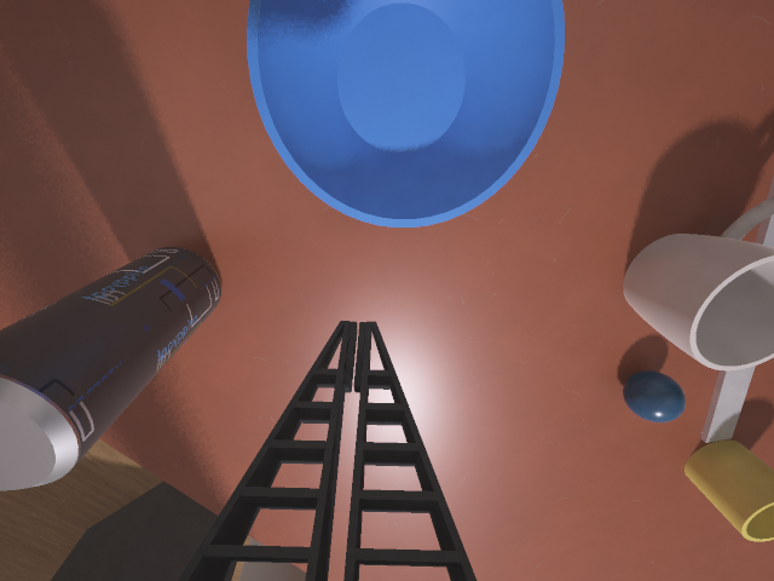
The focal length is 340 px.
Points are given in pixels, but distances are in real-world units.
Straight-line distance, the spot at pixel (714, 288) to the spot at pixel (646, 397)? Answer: approx. 11.5 centimeters
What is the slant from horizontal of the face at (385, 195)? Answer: approx. 47°
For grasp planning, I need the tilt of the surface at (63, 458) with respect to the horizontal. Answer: approx. 45°
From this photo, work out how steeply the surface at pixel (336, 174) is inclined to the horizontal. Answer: approx. 48°
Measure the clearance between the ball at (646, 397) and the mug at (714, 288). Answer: approx. 4.2 centimeters
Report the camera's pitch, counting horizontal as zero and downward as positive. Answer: approx. 66°
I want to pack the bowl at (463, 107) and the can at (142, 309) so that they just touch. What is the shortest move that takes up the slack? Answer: approx. 8.9 centimeters
